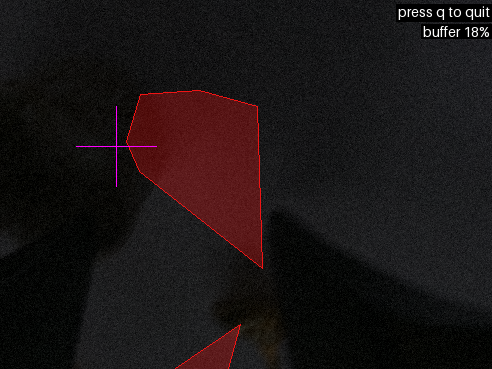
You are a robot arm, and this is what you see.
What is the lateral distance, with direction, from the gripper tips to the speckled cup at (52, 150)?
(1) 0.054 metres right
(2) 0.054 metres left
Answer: (2)
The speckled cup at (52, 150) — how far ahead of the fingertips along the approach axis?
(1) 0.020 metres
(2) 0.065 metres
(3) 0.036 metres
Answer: (3)
